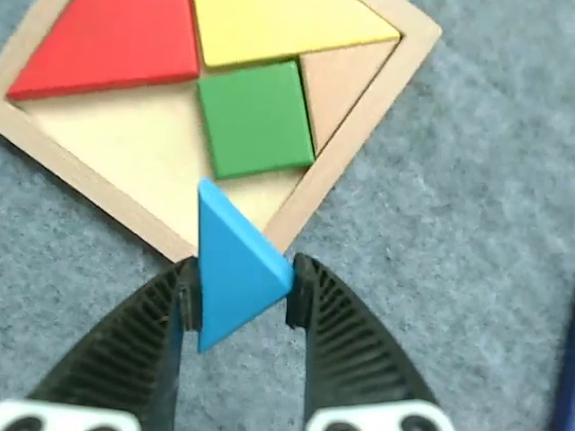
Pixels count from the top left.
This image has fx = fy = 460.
Question: If the picture were rotated 90 degrees to the right, would the red triangle at [116, 25] sit below or above the blue triangle at [231, 267]?
Answer: above

Question: Suppose the gripper picks items starting from the bottom of the frame and working up. Which of the green square at [255, 119] or the red triangle at [116, 25] does it pick first?
Answer: the green square

Question: Would a gripper starting at the left edge of the image have less or more risk of hitting the square wooden tray at [82, 178] than one at the right edge?
Answer: more

Question: If y grows downward from the top of the photo, does the green square at [255, 119] have a smaller y than the blue triangle at [231, 267]?
Answer: yes

